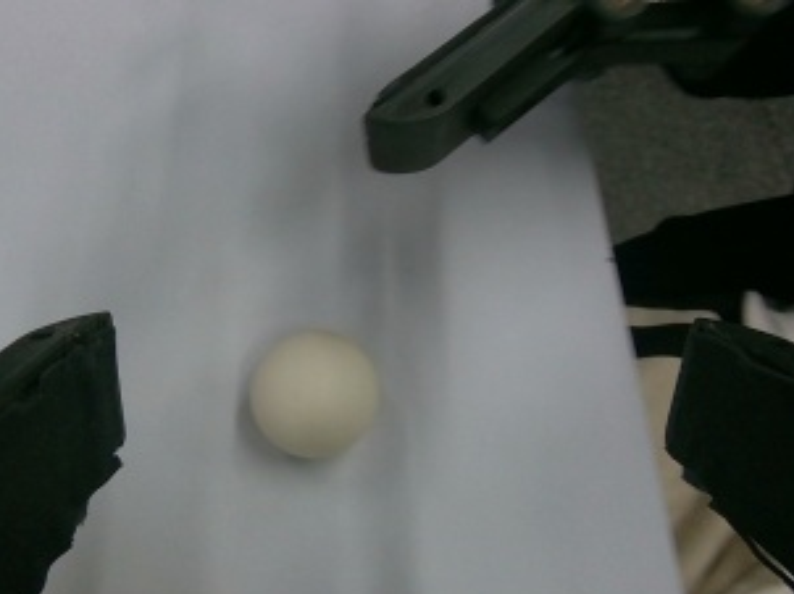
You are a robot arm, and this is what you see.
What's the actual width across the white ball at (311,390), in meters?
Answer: 0.039 meters
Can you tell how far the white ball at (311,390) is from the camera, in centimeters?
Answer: 16.5 centimeters
